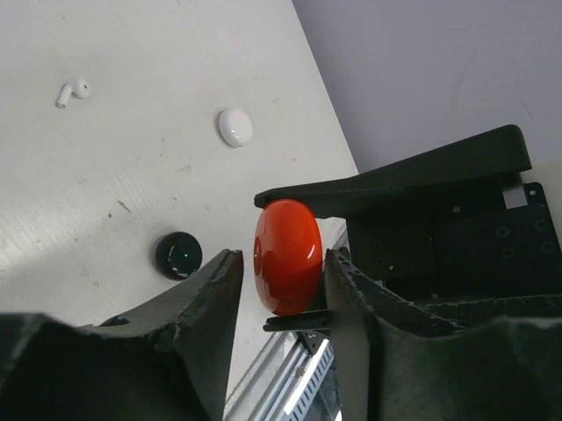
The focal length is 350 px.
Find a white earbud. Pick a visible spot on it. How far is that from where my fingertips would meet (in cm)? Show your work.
Where the fingertips would meet: pixel (281, 255), depth ≈ 14.9 cm
White earbud: pixel (79, 87), depth ≈ 29.3 cm
Ahead = object depth - fingertip depth = 29.3 - 14.9 = 14.4 cm
Right of the fingertips ≈ -17.3 cm
Down from the fingertips ≈ -12.7 cm
Straight-line distance = √(ahead² + right² + down²) = √(14.4² + (-17.3)² + (-12.7)²) = 25.8 cm
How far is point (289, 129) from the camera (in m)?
0.548
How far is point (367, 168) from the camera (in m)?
0.757
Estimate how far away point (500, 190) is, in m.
0.167
